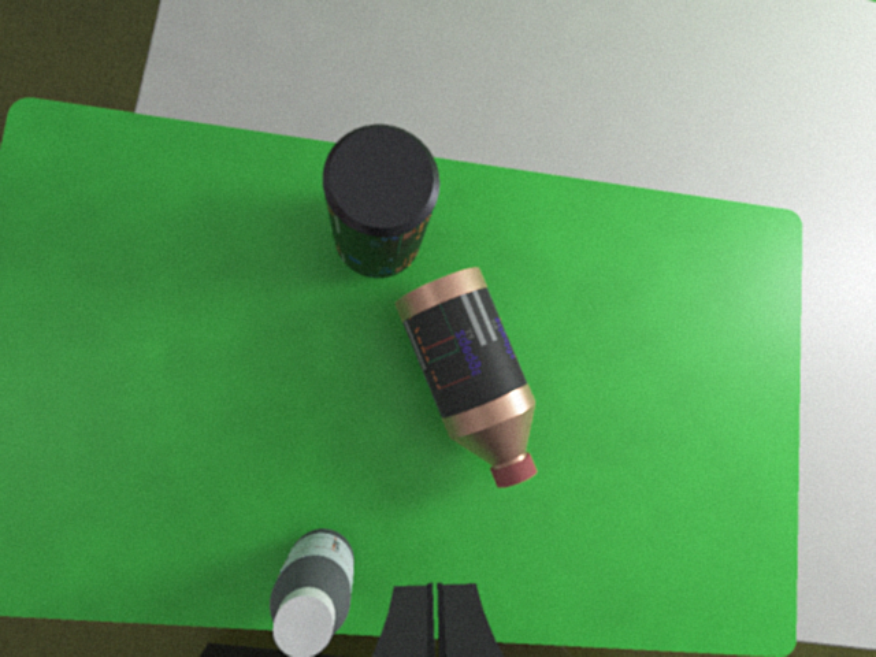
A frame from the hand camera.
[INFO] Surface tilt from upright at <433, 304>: 67 degrees
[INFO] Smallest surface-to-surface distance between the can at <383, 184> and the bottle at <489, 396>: 2.3 cm
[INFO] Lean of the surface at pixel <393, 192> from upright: 90 degrees
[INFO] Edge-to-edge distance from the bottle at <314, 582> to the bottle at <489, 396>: 10.1 cm
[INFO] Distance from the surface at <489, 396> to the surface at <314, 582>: 14.9 cm
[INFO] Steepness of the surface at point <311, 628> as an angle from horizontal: 0 degrees
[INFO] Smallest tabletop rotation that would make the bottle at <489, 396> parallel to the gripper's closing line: 69 degrees
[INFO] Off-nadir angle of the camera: 10 degrees
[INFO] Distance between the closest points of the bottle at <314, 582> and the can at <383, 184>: 18.4 cm
